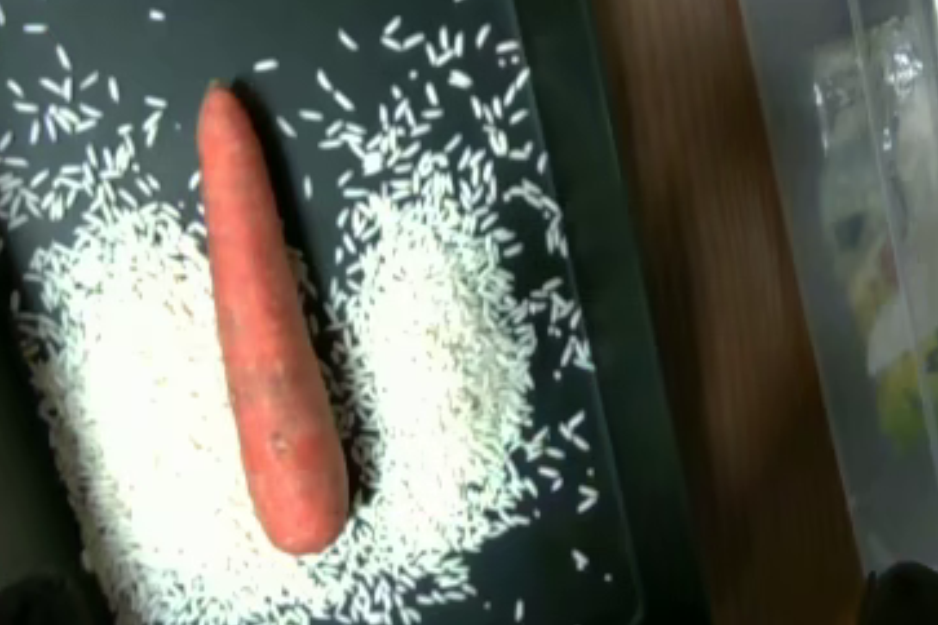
Given a 1.3 cm finger opening, is the carrot narrow enough?
1: Yes
2: No
2
Holding the camera still, in which sideways direction must the carrot be moved to be centred in the image?
1: left
2: right
2
